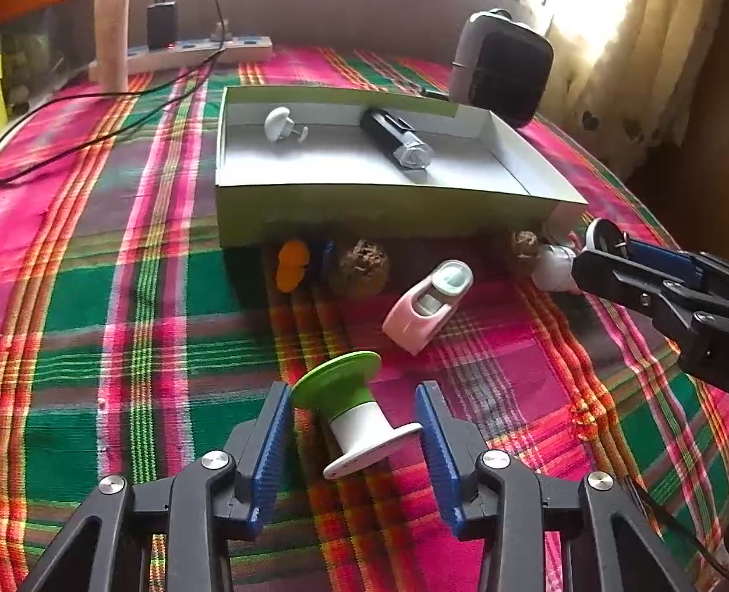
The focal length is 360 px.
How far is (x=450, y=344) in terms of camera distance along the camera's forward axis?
0.521 feet

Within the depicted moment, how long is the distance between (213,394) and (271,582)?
7.1 cm

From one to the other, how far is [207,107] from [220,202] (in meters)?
0.194

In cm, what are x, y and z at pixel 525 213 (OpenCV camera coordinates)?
(10.1, -5.1, 20.5)

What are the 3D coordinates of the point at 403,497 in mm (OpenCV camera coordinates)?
(14, 71, 111)

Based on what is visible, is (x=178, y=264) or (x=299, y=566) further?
(x=178, y=264)

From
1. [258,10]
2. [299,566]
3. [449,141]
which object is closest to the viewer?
[299,566]

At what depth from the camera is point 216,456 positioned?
0.075m

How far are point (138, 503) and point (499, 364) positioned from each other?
15.1 cm

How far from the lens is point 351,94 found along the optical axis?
0.838ft

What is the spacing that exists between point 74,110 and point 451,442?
43.1cm

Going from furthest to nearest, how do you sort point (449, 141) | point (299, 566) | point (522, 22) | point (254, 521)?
point (522, 22)
point (449, 141)
point (299, 566)
point (254, 521)

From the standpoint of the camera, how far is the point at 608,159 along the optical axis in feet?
2.435

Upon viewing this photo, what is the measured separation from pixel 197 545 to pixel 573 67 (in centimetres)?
97.6

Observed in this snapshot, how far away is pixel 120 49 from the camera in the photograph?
23.9cm

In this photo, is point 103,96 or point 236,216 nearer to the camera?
point 236,216

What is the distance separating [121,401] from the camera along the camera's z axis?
109 millimetres

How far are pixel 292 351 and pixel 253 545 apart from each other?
7.6cm

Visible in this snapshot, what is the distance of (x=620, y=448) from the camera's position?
13.7 cm

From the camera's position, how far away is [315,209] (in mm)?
161

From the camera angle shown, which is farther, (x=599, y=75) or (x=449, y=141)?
(x=599, y=75)

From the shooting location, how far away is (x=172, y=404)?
0.375ft

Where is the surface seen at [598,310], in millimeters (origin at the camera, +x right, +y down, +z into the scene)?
(155, 9, 201)
